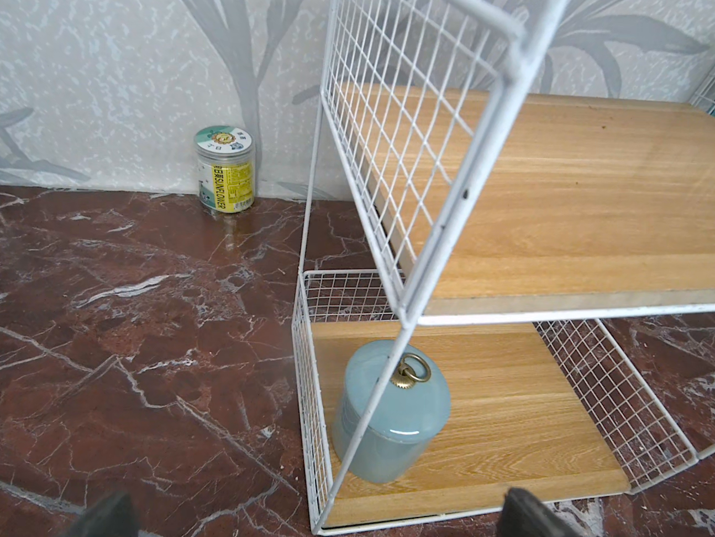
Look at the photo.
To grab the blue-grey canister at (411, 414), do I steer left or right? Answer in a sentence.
Compared with the jaws, the blue-grey canister at (411, 414) is off to the right.
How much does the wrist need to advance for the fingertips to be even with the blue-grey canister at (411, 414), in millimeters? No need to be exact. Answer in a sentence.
Along where the gripper points, the separation between its tips and the blue-grey canister at (411, 414) is 137 mm.
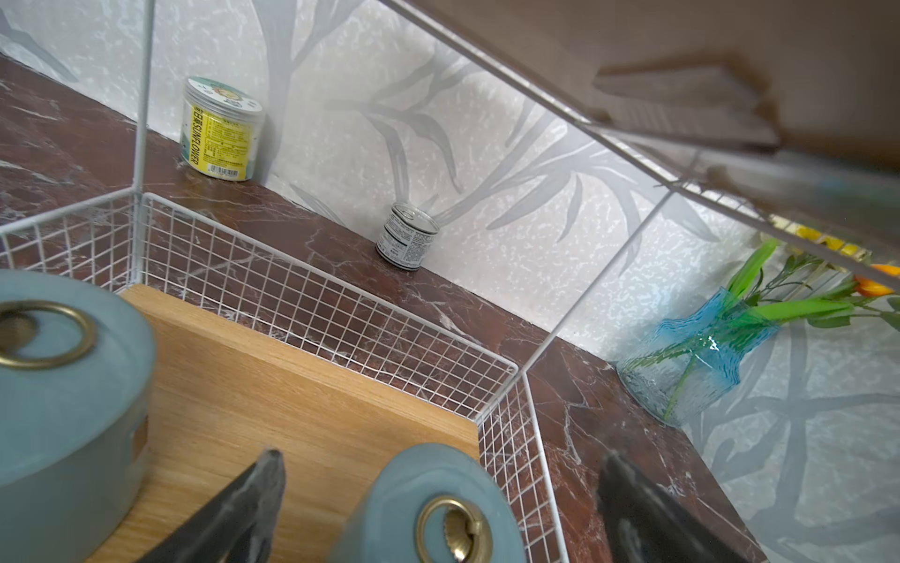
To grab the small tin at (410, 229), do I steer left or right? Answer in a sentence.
Compared with the jaws, the small tin at (410, 229) is off to the left.
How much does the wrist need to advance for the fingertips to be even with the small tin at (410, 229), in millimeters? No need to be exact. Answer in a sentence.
Along where the gripper points, the separation between its tips and the small tin at (410, 229) is 349 mm.
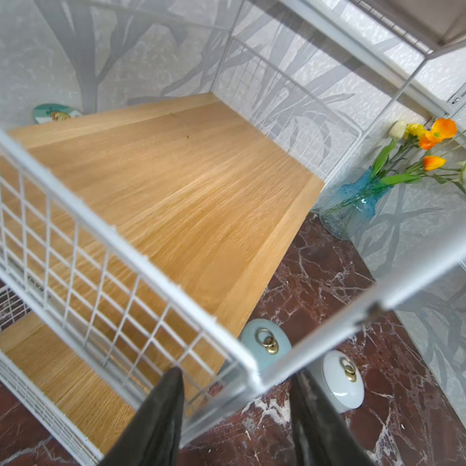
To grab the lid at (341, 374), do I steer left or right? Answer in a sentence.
Compared with the jaws, the lid at (341, 374) is off to the right.
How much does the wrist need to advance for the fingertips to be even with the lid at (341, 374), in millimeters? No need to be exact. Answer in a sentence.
Along where the gripper points, the separation between its tips and the lid at (341, 374) is 186 mm.
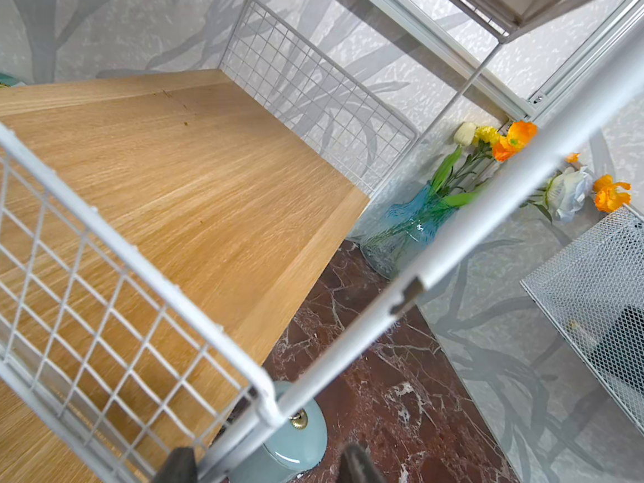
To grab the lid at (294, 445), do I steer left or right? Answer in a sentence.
Compared with the jaws, the lid at (294, 445) is off to the right.
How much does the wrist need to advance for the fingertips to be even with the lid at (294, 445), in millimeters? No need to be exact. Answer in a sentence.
Along where the gripper points, the separation between its tips and the lid at (294, 445) is 167 mm.
